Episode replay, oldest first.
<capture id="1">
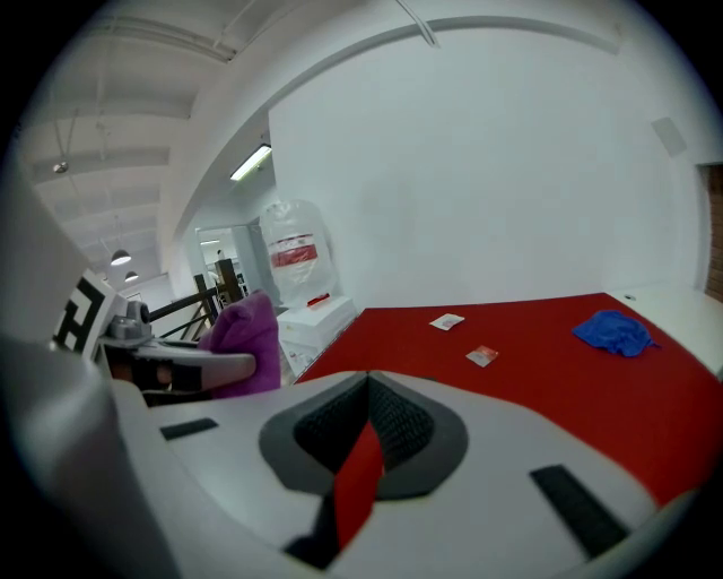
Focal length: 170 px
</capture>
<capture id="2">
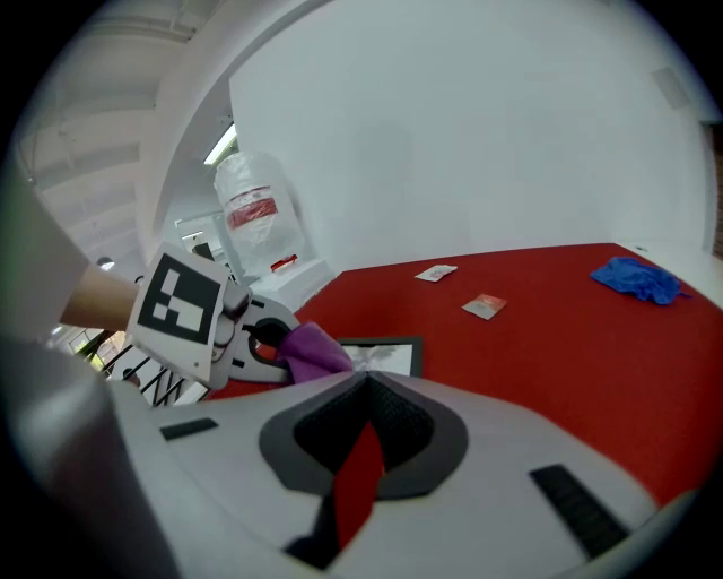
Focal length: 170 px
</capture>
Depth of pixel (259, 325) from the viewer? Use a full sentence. The range from the camera to pixel (259, 325) is 6.4 inches.
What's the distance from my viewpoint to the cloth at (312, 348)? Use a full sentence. Along the camera's viewing axis, the cloth at (312, 348) is 6.9 inches out.
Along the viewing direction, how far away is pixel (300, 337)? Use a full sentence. Looking through the camera, pixel (300, 337) is about 7.0 inches away.
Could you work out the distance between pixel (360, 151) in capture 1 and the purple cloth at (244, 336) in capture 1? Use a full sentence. The distance from pixel (360, 151) in capture 1 to the purple cloth at (244, 336) in capture 1 is 32.8 inches.
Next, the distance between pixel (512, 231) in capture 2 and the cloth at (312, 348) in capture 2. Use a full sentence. The 3D distance between pixel (512, 231) in capture 2 and the cloth at (312, 348) in capture 2 comes to 26.5 inches.
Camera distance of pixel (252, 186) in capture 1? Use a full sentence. The depth of pixel (252, 186) in capture 1 is 127.3 inches.
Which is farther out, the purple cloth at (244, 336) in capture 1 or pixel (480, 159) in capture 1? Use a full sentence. Given the purple cloth at (244, 336) in capture 1 and pixel (480, 159) in capture 1, the farther one from the lens is pixel (480, 159) in capture 1.
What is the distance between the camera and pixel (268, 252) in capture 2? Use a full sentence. Pixel (268, 252) in capture 2 lies at roughly 21.3 inches from the camera.
